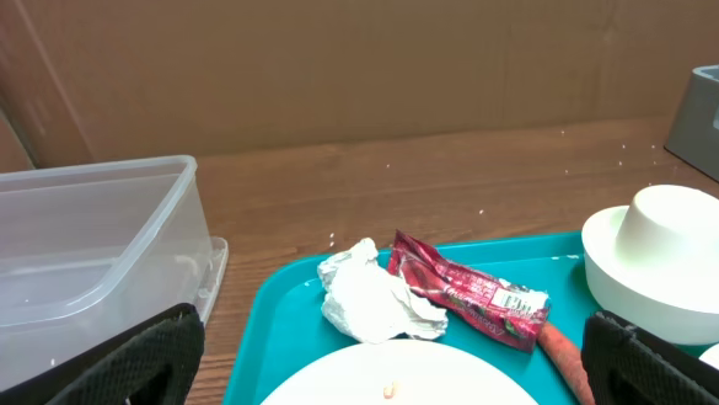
With x counting up from the image's left edge, would assigning the red wrapper's x to the tissue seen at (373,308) by mistake give an x that is too small or too large?
Answer:
too large
If a box is put right beside the tissue on its right-hand side in the picture, is it horizontally closer to the red wrapper than the tissue is?
Answer:
yes
